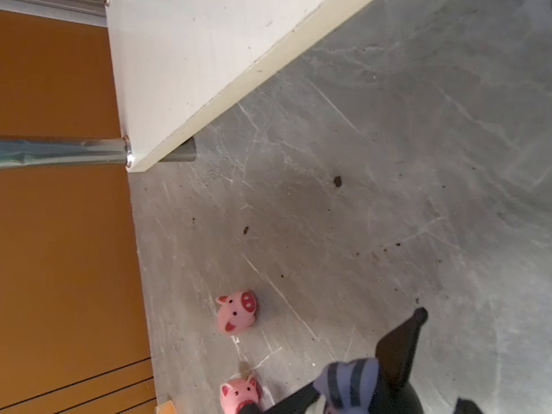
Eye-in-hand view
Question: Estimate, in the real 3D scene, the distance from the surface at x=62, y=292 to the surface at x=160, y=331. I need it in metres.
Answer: 0.186 metres.

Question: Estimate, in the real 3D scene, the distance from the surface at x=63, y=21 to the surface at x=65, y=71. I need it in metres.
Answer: 0.088 metres.

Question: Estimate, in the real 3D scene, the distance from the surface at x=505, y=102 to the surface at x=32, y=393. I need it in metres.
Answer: 0.803 metres.

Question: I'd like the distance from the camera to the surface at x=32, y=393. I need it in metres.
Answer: 0.709 metres.

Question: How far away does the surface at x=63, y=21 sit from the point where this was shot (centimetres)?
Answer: 78.4 centimetres.

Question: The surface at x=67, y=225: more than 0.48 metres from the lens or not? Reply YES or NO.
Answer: YES.

